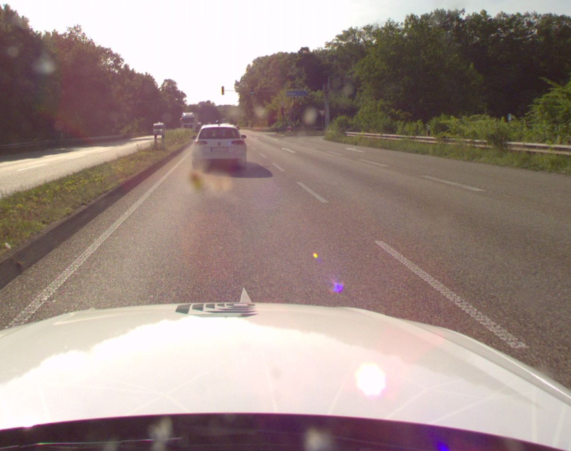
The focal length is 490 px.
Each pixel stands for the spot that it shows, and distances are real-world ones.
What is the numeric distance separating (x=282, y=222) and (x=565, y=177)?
32.5 feet

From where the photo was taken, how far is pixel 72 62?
50.9 meters

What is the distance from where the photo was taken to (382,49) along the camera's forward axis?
4430 cm

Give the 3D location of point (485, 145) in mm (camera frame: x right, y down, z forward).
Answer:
(7373, -3091, 19609)

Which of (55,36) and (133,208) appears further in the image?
(55,36)

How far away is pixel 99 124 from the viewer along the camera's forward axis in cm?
6716

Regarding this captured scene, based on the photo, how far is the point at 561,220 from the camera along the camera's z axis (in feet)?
27.0

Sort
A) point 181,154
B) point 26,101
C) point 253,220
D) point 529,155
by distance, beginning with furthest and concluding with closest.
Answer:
1. point 26,101
2. point 181,154
3. point 529,155
4. point 253,220

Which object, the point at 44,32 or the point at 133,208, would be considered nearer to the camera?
the point at 133,208

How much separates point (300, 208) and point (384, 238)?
230cm

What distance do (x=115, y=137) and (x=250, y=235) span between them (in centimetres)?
6834

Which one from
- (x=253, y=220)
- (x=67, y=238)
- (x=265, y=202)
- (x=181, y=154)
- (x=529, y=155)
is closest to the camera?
(x=67, y=238)

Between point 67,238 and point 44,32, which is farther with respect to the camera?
point 44,32

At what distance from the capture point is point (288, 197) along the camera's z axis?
397 inches

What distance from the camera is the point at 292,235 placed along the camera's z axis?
265 inches

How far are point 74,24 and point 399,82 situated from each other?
138 feet

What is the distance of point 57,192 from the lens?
8491 millimetres

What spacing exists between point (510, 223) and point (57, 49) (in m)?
52.2

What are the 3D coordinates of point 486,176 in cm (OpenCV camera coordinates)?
(530, -141, 1426)

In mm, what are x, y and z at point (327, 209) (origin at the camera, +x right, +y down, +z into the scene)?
(654, -301, 8687)

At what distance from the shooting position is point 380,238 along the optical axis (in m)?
6.78

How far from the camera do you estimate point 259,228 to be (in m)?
7.16

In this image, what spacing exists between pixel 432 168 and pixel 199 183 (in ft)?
26.7
